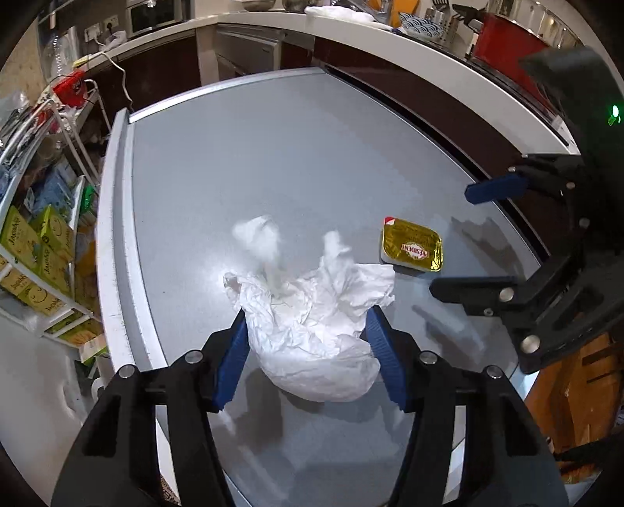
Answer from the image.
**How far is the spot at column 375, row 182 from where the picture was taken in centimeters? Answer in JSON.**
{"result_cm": 20.5}

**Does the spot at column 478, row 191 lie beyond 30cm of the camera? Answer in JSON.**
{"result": false}

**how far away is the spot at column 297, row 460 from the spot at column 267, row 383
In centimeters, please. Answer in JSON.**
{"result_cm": 5.0}

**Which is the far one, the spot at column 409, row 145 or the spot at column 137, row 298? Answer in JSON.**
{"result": "spot at column 409, row 145"}

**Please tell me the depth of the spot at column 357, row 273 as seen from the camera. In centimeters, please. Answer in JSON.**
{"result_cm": 12.3}

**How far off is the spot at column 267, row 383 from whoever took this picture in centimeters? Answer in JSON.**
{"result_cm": 11.9}

